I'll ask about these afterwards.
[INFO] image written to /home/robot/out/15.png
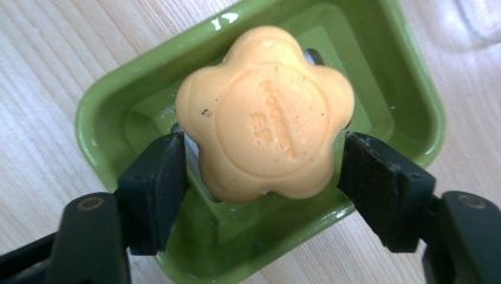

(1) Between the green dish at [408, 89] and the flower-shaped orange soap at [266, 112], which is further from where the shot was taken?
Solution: The green dish
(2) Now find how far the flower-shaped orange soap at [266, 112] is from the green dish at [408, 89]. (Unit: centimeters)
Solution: Roughly 6.3 cm
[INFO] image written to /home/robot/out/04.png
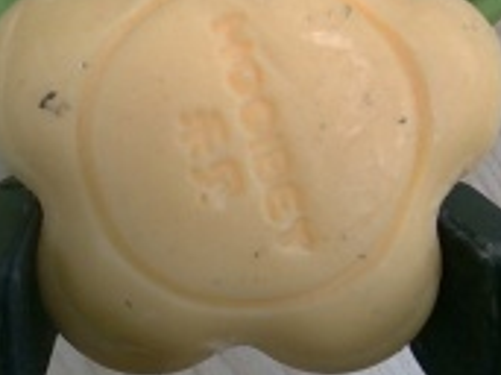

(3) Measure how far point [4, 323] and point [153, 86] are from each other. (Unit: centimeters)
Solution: Roughly 2.9 cm
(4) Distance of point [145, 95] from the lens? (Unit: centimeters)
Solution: Roughly 6.1 cm
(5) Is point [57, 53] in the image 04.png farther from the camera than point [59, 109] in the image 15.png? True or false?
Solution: False
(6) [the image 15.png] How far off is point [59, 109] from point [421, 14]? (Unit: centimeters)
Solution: Roughly 18.8 cm
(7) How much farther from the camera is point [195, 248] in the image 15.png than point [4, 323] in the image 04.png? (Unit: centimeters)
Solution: 4.3 cm
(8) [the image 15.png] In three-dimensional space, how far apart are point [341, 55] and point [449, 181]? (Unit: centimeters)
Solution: Roughly 10.3 cm
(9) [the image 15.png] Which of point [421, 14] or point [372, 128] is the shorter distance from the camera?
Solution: Point [372, 128]
